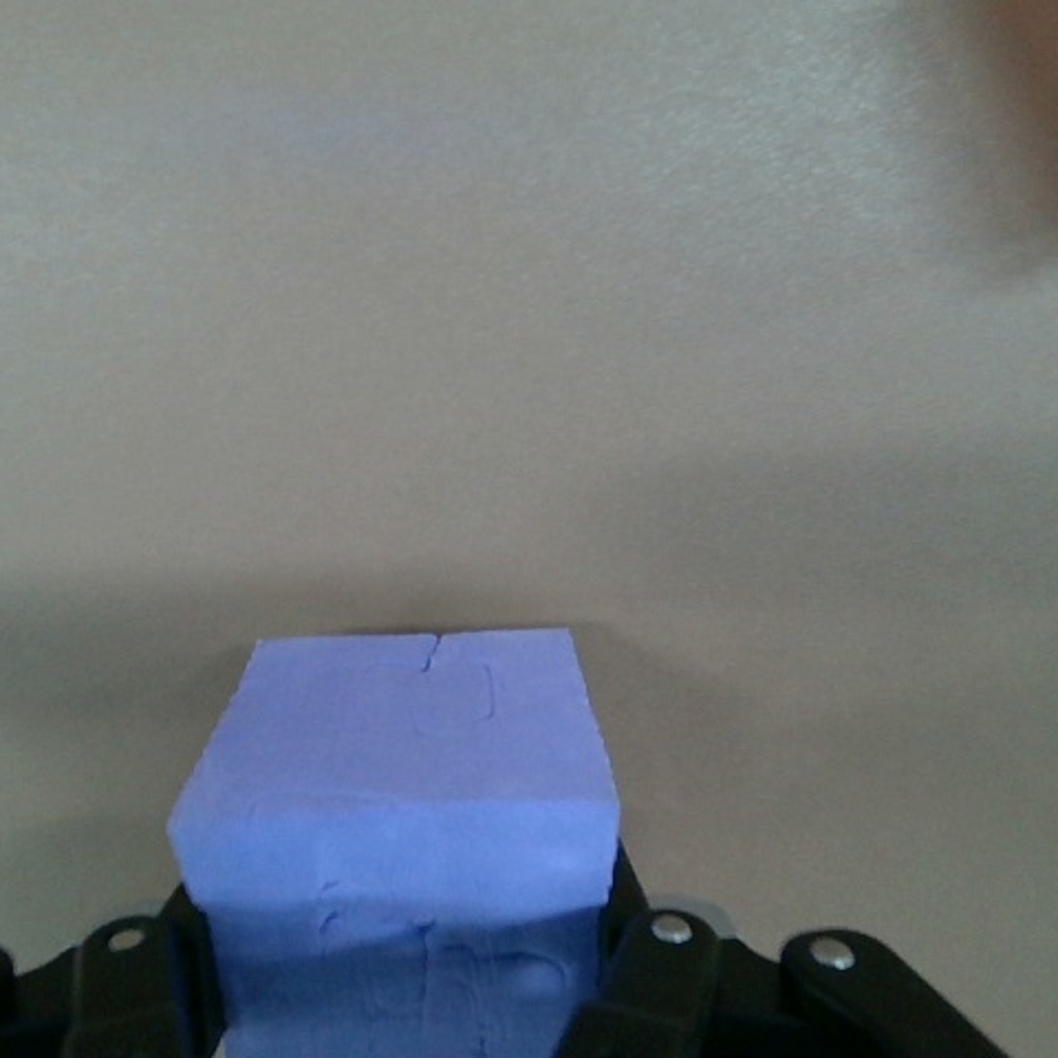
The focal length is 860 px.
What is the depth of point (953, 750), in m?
0.182
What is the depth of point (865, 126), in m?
0.161
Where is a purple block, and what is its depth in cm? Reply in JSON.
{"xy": [395, 821], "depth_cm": 11.7}
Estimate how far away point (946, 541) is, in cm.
17.5
